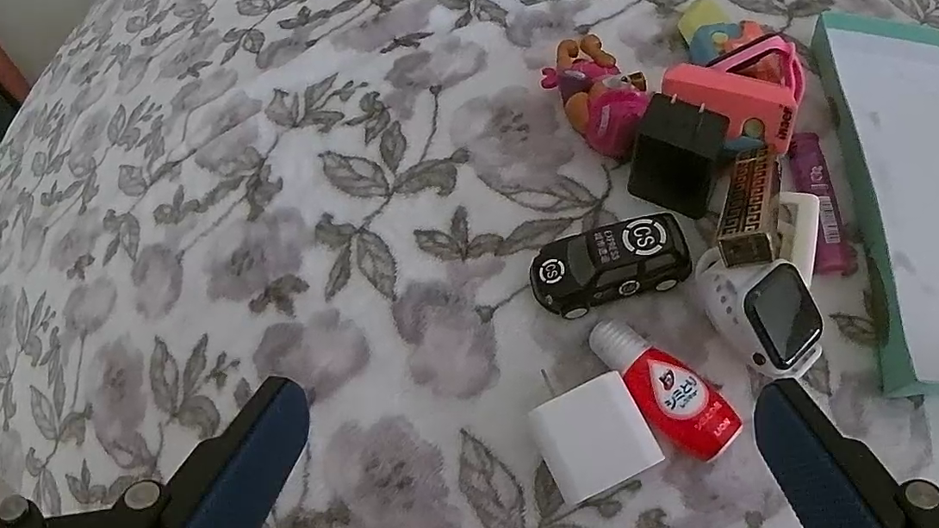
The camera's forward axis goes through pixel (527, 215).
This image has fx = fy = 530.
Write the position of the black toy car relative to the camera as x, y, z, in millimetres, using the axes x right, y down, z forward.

48, 10, 227

